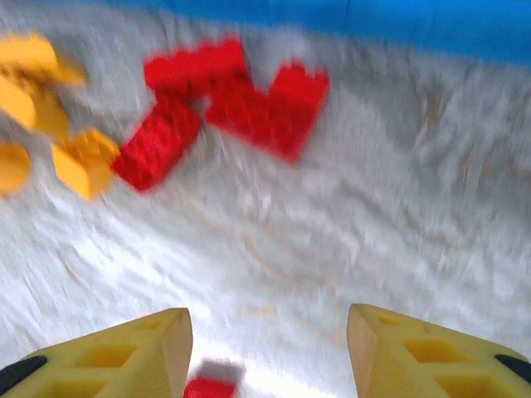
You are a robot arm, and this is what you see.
Looking at a see-through print of this image from the printed side, is the small red plastic brick at (264, 122) to the right or left of the orange-yellow lego at (81, 159)?
Right
In image coordinates where x increases rightward, what sign, negative or positive, does the horizontal displacement from the glossy red lego at (168, 132) to the orange-yellow lego at (81, 159) have?
Negative
Is the x-value of the small red plastic brick at (264, 122) larger than that of the glossy red lego at (168, 132) in the image?
Yes
